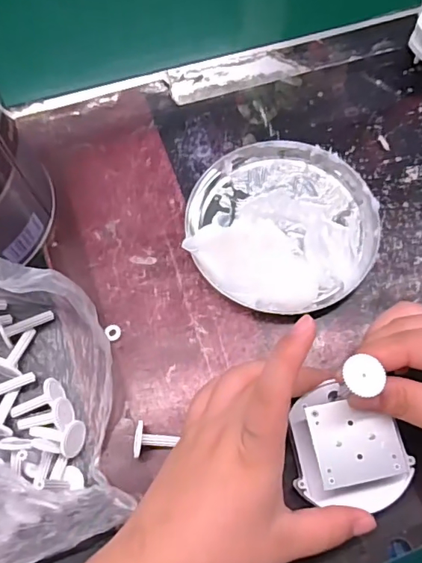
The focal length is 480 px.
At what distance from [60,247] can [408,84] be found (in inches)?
11.69

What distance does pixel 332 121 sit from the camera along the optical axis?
36.9cm

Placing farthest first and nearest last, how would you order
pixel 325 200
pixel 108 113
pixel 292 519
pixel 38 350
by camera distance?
pixel 108 113, pixel 325 200, pixel 38 350, pixel 292 519

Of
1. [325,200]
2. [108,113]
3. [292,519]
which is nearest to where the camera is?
[292,519]

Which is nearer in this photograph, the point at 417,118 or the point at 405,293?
the point at 405,293

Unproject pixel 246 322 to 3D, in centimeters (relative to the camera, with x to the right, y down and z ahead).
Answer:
(2.4, 2.8, 30.9)

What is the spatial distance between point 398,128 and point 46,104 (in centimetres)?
27.2

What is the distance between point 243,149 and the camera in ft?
1.15

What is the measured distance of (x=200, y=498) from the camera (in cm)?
21.1

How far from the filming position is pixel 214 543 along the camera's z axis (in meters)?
0.20

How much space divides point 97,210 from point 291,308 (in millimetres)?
154

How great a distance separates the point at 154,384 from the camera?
0.30m

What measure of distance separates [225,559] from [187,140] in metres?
0.28

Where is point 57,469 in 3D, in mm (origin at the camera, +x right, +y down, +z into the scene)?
(-87, 108, 271)

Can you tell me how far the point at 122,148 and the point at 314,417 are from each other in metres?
0.24

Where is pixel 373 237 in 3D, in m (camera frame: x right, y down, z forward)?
(0.112, -0.030, 0.324)

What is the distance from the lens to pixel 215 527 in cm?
20.4

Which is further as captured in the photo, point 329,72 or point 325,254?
point 329,72

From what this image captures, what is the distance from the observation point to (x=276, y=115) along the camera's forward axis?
1.227ft

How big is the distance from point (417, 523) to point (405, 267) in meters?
0.16

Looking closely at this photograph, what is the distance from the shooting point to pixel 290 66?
393mm

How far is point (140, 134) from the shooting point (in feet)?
1.21

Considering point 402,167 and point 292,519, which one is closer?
point 292,519
